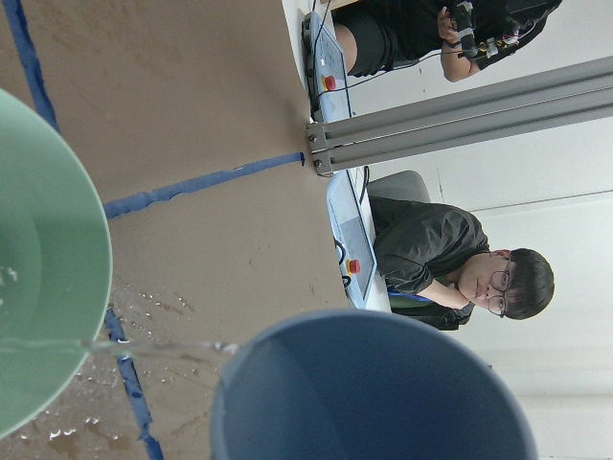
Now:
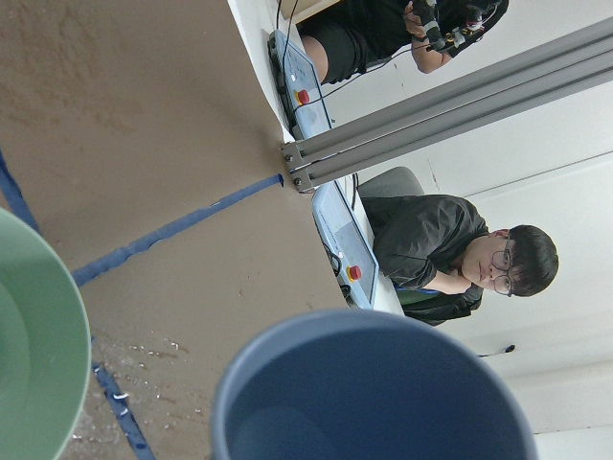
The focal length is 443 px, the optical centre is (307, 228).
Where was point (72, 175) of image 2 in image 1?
[106, 109]
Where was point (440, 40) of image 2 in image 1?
[473, 48]
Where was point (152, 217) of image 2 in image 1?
[177, 168]
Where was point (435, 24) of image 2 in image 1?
[470, 31]
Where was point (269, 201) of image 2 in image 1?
[288, 177]
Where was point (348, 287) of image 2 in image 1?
[348, 278]
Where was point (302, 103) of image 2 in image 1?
[327, 88]
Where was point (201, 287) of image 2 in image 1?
[214, 248]
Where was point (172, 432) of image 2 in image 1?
[168, 387]
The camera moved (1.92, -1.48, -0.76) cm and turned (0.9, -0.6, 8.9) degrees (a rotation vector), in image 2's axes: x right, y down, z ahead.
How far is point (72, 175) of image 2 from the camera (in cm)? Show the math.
Same point in image 1: (106, 109)
Lens distortion: small
With the camera's turn undone = (106, 109) rotated by (-0.9, 0.6, -8.9) degrees = (97, 149)
Disparity in y = 149 − 175 = -26 px
Pixels from centre = 149 − 228 = -79 px
Depth = (focal length × move down − pixels from centre × move ahead) ÷ disparity = (443 × (-1.48) − (-79) × (-0.76)) ÷ (-26) = (-655.64 − 60.04) ÷ (-26) = -715.68 ÷ (-26) = 27.5 cm
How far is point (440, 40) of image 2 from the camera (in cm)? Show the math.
Same point in image 1: (473, 48)
Lens distortion: small
With the camera's turn undone = (473, 48) rotated by (-0.9, 0.6, -8.9) degrees = (448, 32)
Disparity in x = 448 − 440 = 8 px, too small to triangulate
Depth by eye ≈ 125.7 cm
